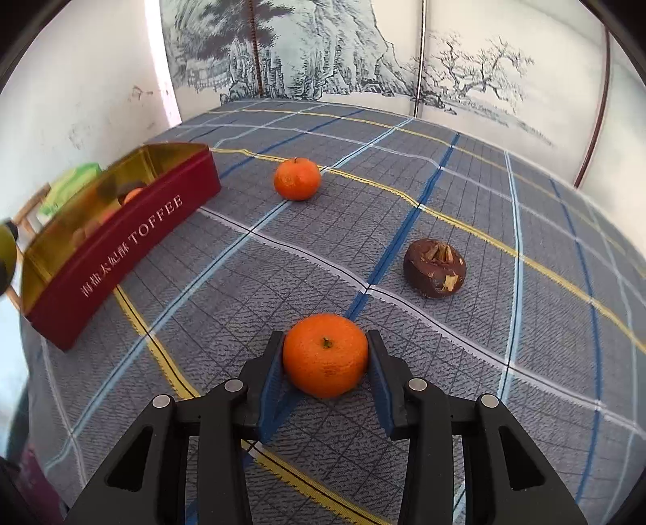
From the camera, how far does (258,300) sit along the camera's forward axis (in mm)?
148

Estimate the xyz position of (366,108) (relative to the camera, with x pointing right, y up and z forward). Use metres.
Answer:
(0.097, 0.371, 0.465)

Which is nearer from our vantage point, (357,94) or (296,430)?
(296,430)

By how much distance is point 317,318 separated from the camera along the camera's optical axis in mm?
113

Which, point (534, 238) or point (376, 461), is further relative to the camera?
point (534, 238)

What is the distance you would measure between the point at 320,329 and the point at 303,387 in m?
0.027

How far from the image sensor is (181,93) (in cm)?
72.7

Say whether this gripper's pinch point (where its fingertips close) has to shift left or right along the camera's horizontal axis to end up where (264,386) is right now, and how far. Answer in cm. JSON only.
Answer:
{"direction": "left", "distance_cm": 2.2}

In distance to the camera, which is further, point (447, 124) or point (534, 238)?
point (447, 124)

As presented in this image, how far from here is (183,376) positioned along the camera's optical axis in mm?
114

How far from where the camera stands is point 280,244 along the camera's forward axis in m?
0.179

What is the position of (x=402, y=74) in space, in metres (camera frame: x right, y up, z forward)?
(0.203, 0.514, 0.465)

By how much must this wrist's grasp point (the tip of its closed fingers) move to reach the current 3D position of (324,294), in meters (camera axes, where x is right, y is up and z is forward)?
(-0.001, 0.024, 0.021)

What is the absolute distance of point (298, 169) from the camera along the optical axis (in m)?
0.194

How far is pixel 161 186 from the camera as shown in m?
0.168

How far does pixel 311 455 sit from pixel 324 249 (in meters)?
0.129

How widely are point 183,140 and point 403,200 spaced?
0.434 m

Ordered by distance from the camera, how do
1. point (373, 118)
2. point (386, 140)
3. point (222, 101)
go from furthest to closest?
point (222, 101) → point (373, 118) → point (386, 140)

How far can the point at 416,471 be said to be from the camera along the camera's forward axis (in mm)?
44

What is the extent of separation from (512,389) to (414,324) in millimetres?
77

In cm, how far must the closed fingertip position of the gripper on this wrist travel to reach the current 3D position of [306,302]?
2.9

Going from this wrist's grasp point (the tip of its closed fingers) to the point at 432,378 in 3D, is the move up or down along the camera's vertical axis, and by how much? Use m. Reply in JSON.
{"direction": "down", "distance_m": 0.018}

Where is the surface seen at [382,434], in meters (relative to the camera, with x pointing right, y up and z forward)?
(0.028, -0.075, 0.097)

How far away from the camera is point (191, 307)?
5.68 inches

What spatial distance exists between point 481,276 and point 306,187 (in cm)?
15.4

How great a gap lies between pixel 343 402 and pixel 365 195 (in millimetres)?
175

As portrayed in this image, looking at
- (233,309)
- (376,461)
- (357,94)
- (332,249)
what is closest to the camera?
(376,461)
